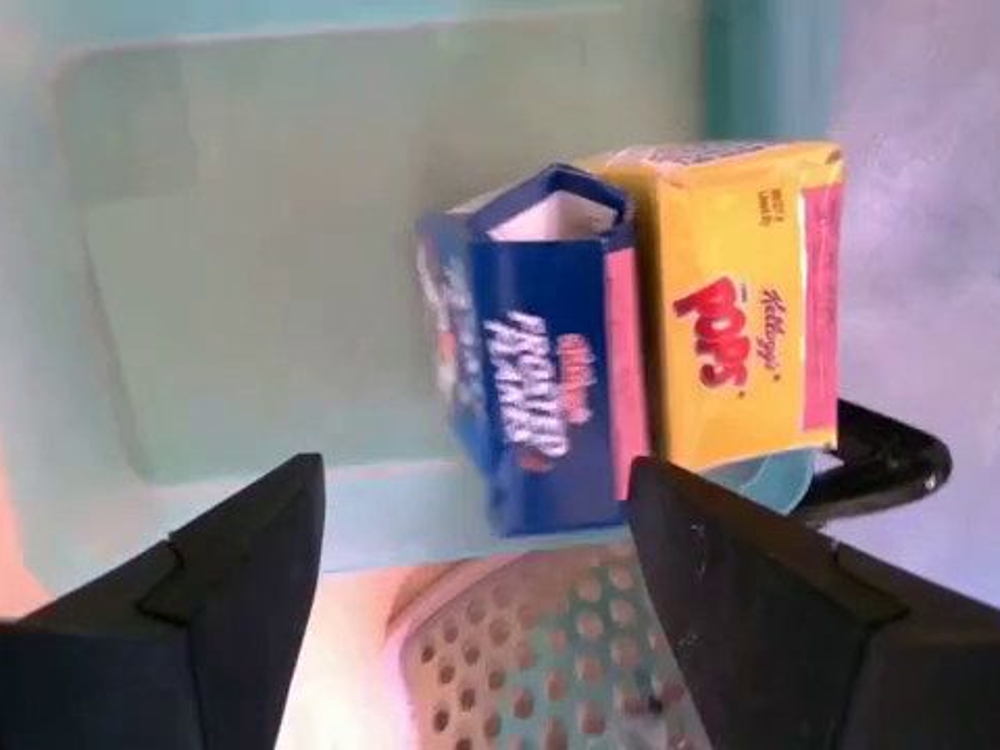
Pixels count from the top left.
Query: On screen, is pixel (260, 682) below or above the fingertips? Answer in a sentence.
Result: Pixel (260, 682) appears below the fingertips in the photo.
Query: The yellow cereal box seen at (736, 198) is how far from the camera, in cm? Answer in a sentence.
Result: The camera is separated from the yellow cereal box by 13.8 centimeters.
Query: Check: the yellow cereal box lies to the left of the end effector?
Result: No.
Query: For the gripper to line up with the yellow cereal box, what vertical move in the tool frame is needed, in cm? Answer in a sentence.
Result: In the wrist view, the vertical jog that puts the tool tip in line with the yellow cereal box is 4.0 centimeters up.
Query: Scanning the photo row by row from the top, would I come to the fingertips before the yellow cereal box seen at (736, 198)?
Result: No.
